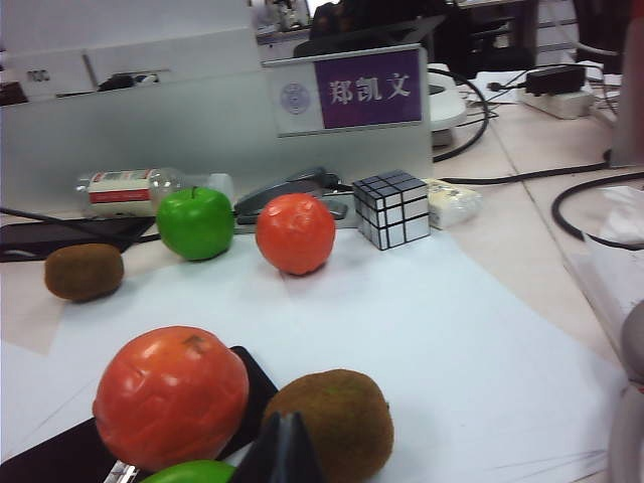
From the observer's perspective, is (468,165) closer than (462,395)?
No

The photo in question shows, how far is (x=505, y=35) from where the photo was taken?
3352 mm

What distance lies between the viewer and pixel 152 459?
22.5 cm

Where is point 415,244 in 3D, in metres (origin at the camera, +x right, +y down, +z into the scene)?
(0.088, 0.004, 0.462)

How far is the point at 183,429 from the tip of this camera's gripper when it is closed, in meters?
0.154

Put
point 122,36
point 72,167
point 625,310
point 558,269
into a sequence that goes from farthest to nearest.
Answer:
1. point 122,36
2. point 72,167
3. point 558,269
4. point 625,310

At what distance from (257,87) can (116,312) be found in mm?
307

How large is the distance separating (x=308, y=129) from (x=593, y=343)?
395 millimetres

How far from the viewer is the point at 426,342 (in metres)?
0.334

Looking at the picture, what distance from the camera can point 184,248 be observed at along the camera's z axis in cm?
47.7

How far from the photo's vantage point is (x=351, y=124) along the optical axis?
1.851 feet

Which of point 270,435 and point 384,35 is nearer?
point 270,435

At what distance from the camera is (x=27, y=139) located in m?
0.655

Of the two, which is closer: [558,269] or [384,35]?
[558,269]

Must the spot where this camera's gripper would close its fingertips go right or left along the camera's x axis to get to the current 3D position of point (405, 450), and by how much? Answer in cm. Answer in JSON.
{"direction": "right", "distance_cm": 5.3}

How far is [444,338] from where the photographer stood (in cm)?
33.4

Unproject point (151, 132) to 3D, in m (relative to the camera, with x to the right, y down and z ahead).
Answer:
(-0.238, -0.145, 0.619)

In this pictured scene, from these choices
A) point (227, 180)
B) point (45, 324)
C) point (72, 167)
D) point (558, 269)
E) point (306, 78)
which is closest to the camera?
point (558, 269)

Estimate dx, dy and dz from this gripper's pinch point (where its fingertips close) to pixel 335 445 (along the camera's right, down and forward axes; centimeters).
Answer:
(1.3, 6.2, 12.5)

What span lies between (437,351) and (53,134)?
60.6cm

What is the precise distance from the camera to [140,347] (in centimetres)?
24.3

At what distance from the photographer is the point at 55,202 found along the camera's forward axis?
0.708 m

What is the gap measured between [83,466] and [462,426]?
22.6 cm

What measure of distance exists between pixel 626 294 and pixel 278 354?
0.866ft

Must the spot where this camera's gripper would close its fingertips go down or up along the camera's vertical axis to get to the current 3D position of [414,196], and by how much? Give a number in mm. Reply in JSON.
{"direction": "up", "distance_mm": 80}

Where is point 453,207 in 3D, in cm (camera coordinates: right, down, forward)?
(12.9, -3.3, 47.0)

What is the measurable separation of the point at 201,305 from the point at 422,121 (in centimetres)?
33.2
